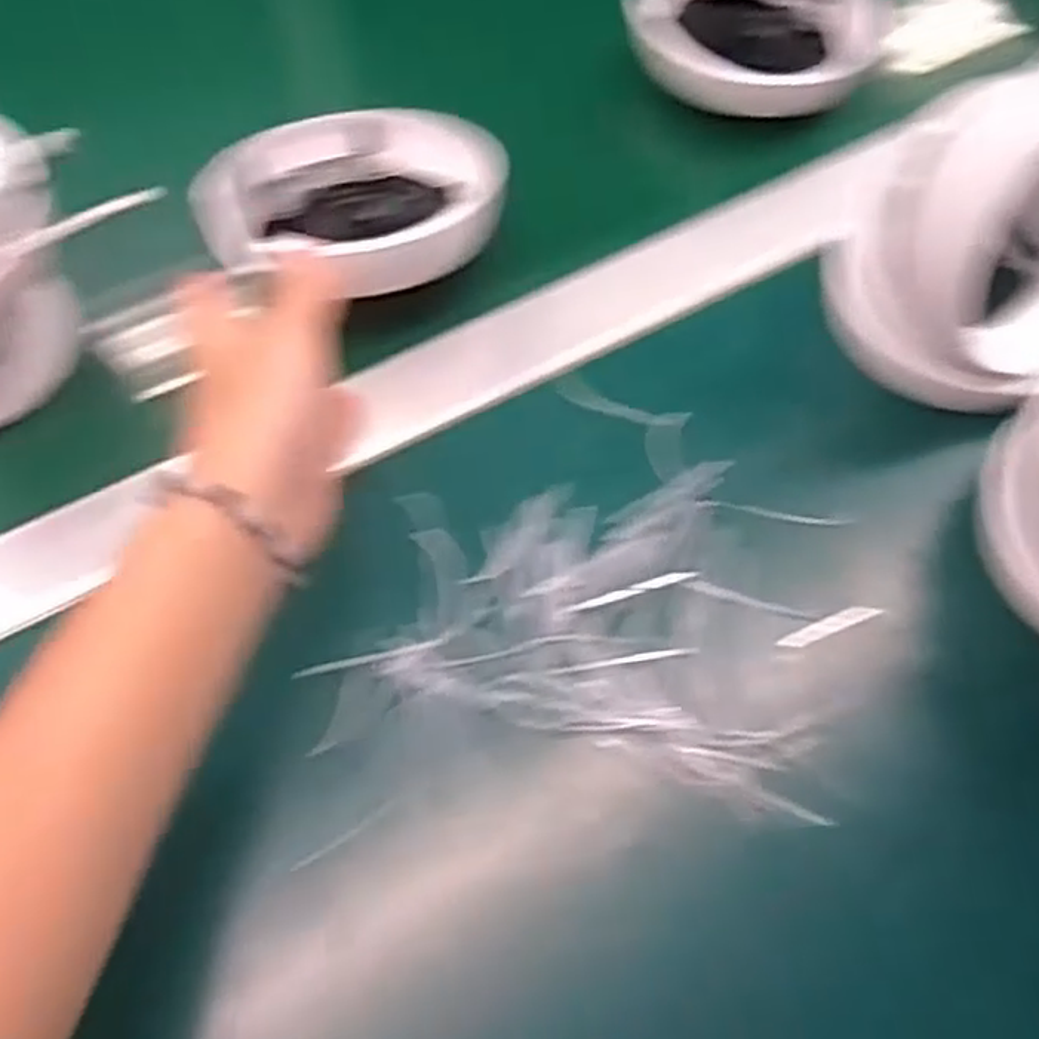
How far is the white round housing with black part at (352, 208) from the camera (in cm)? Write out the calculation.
Endpoints: (201, 236), (510, 174)
Actual size ≈ 13.9 cm
Size in the image = √((510 − 201)² + (236 − 174)²) = 315 px
Focal length ≈ 1010 px
Depth = focal length × actual size ÷ size in the image = 1010 × 13.9 ÷ 315 = 44.6 cm
